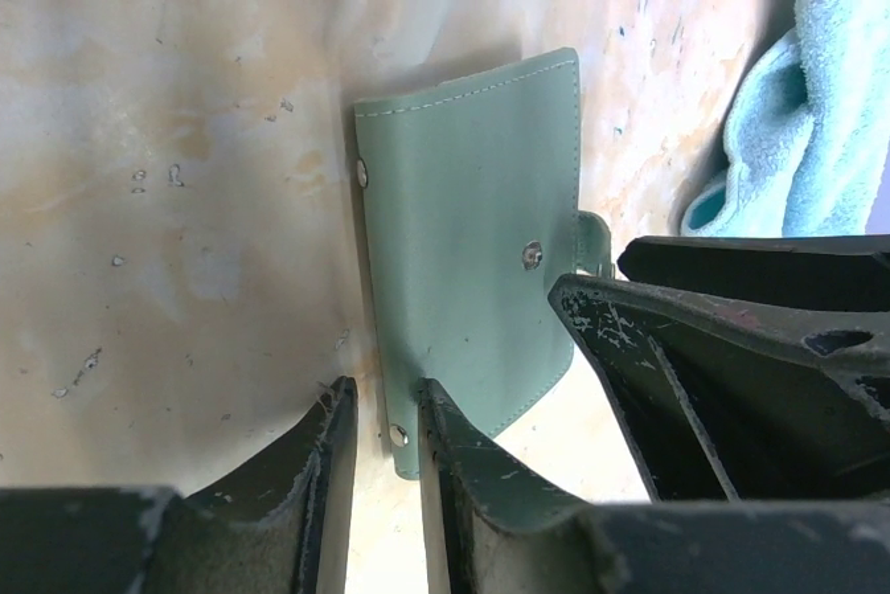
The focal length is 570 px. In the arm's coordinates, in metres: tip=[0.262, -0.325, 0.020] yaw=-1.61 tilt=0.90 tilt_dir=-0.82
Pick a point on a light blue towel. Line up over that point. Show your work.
Light blue towel: pixel (808, 126)
Going straight down, the gripper lands at: (375, 388)
Gap right in the picture: about 0.272 m
Gap up in the picture: about 0.075 m
Picture right, in the arm's axes = (cos(yaw), sin(yaw)) = (cos(-1.61), sin(-1.61)) = (-0.039, -0.999)
Picture up, in the arm's axes = (-sin(yaw), cos(yaw)) = (0.999, -0.039)
Move = gap right * picture right + gap up * picture up = 0.272 * (-0.039, -0.999) + 0.075 * (0.999, -0.039) = (0.064, -0.275) m
Target = tip + move = (0.262, -0.325) + (0.064, -0.275) = (0.326, -0.600) m
Length of the move = sqrt(0.064^2 + (-0.275)^2) = 0.282 m
Already lined up (within 0.02 m)? 0.282 >= 0.02, so no
